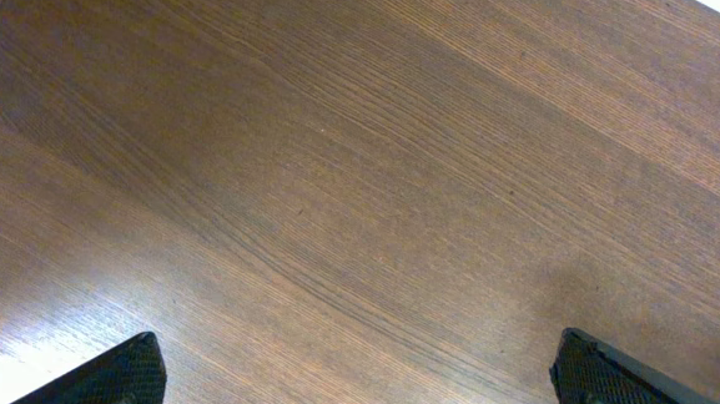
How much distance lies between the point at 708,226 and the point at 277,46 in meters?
0.441

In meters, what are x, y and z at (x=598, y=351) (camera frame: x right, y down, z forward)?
(0.047, 0.030, 0.079)

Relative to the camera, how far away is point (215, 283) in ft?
1.279

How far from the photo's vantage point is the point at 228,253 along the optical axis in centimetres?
39.0

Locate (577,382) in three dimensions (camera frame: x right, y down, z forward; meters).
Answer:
(0.046, 0.039, 0.085)

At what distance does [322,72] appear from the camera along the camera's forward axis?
1.285 feet

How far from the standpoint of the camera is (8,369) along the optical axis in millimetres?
398

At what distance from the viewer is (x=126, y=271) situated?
0.395m

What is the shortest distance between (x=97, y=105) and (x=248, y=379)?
1.008ft

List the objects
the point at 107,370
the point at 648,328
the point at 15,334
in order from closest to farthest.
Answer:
the point at 107,370 < the point at 648,328 < the point at 15,334

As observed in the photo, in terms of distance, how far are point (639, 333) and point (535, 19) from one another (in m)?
0.312

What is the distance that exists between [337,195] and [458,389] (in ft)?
0.712

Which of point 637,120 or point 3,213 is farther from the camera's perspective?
point 3,213

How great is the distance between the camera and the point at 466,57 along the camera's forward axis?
1.266ft

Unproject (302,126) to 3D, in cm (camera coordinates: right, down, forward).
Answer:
(-5.5, -7.2, 39.1)

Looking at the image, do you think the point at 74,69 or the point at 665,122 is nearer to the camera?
the point at 665,122

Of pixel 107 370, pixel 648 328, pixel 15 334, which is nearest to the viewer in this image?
pixel 107 370

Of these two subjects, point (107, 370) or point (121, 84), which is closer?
point (107, 370)

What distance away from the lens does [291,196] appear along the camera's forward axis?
0.389 metres

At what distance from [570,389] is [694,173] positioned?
0.397 metres

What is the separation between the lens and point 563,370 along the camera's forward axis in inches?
3.59

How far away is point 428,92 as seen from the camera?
38.7 cm

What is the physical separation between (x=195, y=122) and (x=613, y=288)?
1.407 ft
